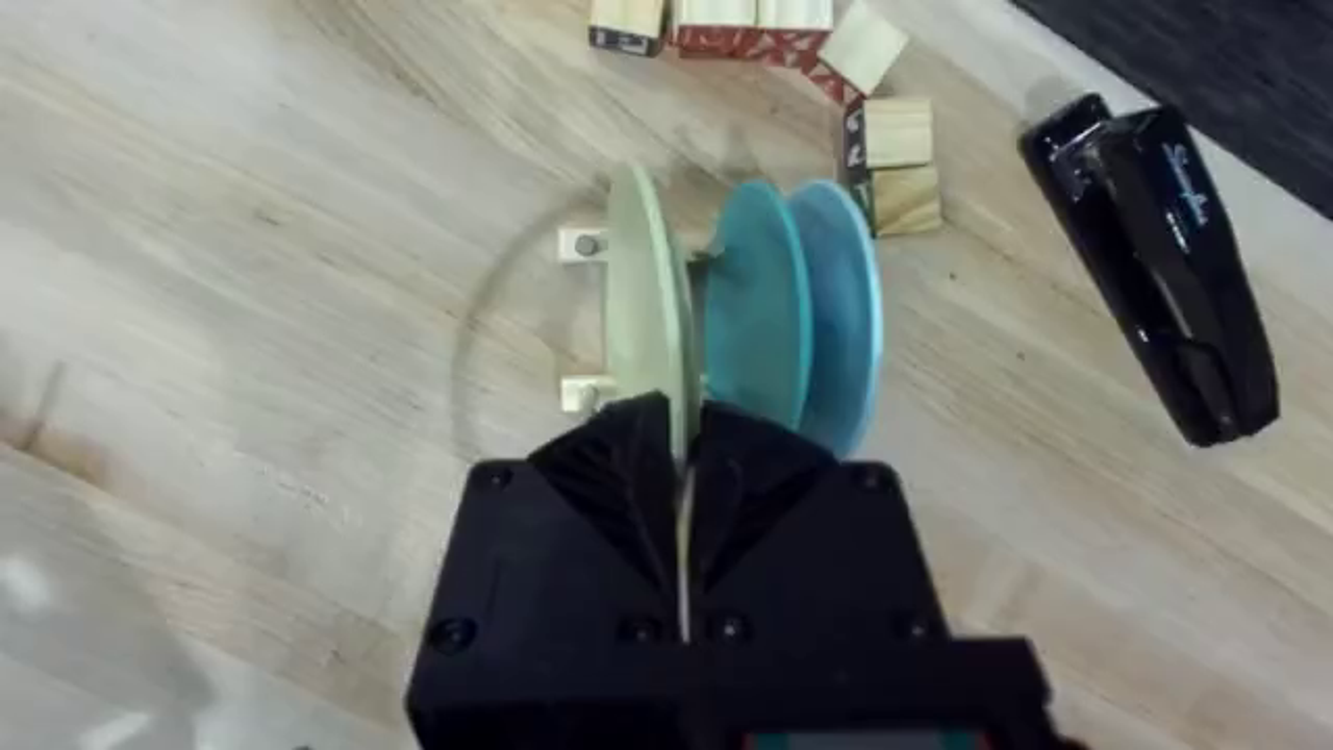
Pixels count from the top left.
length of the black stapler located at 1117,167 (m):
0.175
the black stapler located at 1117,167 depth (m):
0.326
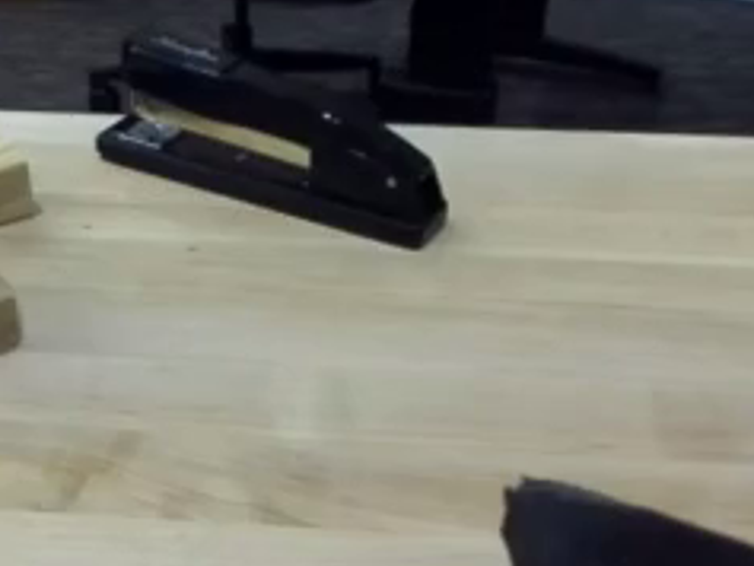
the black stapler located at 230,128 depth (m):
0.563
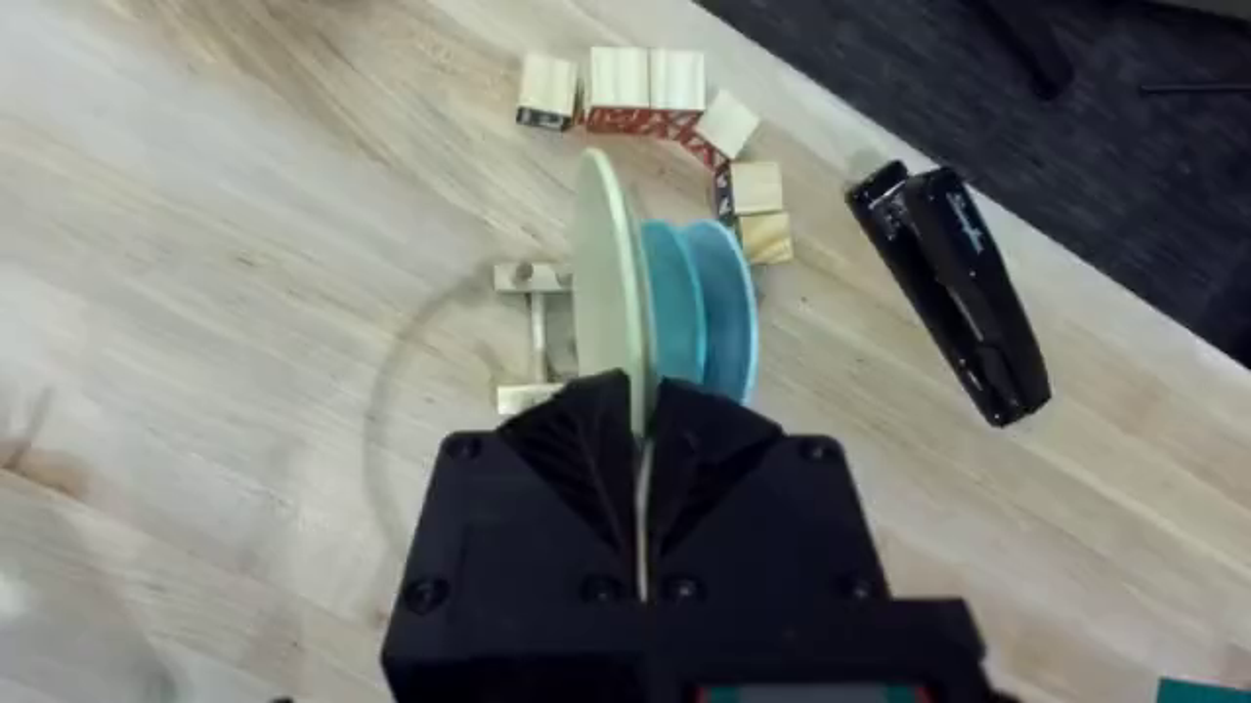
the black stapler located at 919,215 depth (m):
0.411
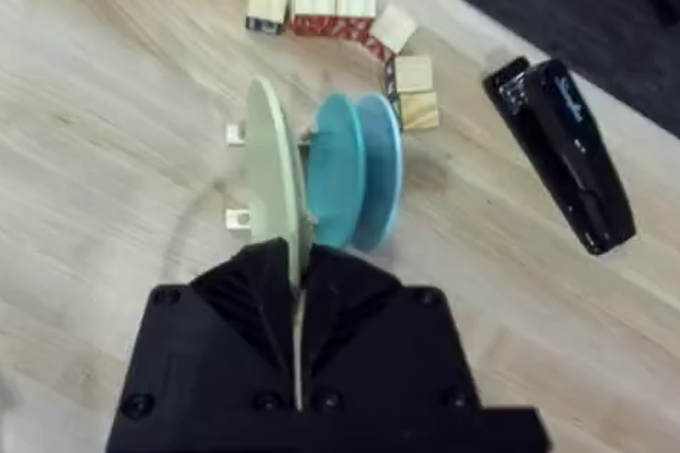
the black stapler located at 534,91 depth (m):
0.410
